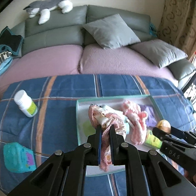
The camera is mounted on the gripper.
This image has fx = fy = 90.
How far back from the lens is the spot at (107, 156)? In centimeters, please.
10.4 cm
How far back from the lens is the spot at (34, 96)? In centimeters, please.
33.4 cm
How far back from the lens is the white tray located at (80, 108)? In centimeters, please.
31.0 cm
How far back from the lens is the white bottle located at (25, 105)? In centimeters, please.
23.6 cm
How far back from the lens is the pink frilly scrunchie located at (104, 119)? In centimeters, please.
12.0 cm
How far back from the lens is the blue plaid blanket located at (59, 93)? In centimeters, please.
34.8 cm
